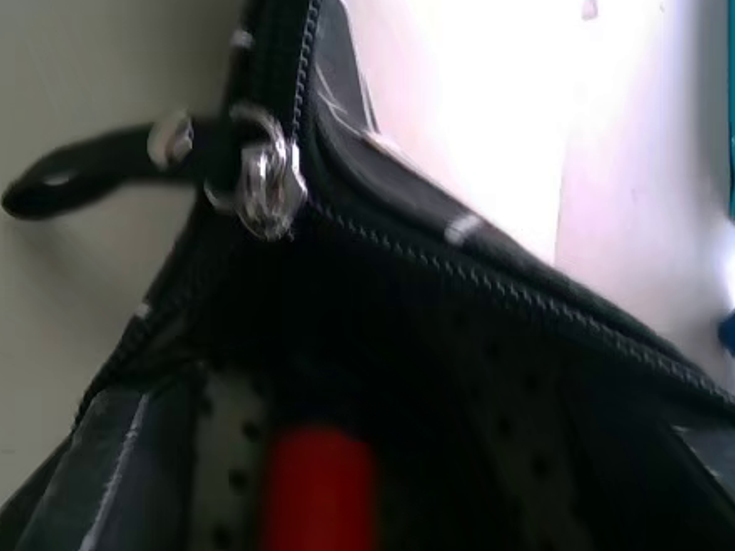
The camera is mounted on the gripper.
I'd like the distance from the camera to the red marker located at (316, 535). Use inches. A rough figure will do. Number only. 3
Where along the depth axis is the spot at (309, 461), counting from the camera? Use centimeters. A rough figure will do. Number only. 9
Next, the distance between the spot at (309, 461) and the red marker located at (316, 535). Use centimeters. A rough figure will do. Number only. 1
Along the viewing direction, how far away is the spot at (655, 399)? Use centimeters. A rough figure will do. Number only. 7
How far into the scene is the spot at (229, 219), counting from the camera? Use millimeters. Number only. 77
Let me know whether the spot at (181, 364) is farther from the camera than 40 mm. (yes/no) yes
